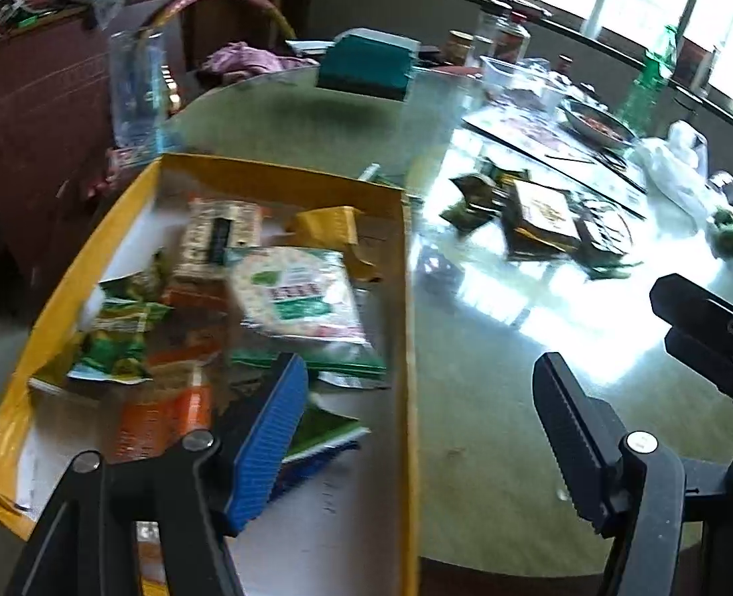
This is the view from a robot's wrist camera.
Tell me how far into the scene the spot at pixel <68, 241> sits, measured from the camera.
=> 33 cm.
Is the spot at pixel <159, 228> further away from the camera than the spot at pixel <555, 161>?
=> No.
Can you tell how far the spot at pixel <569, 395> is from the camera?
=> 9 cm.
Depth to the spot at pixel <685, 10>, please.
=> 94 cm.
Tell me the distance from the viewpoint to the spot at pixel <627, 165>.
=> 60 cm.
